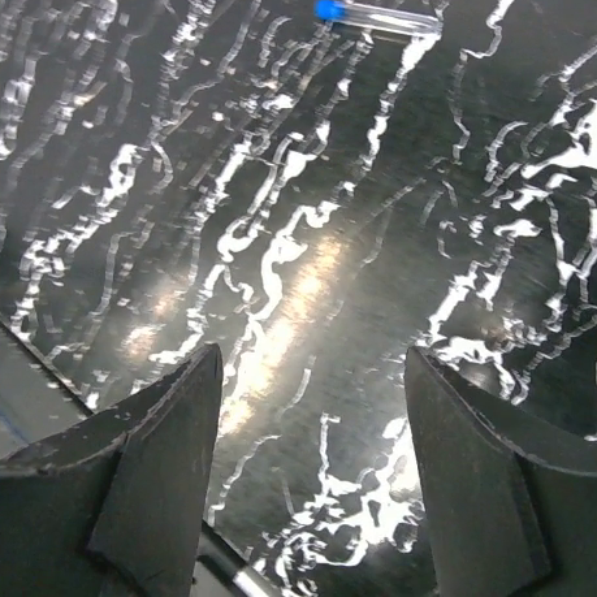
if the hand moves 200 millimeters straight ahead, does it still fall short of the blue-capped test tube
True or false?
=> True
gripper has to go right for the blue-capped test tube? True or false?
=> True
